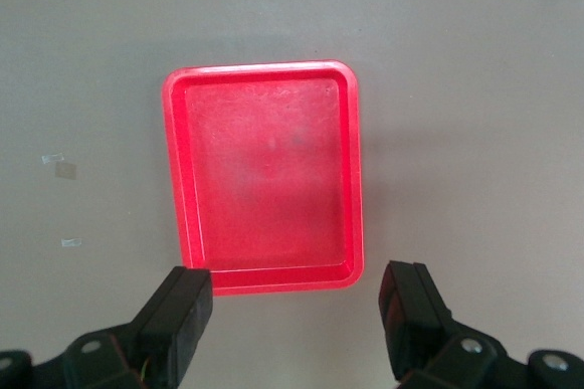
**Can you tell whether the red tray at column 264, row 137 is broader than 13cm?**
Yes.

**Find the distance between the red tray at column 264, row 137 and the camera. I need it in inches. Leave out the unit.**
22.2

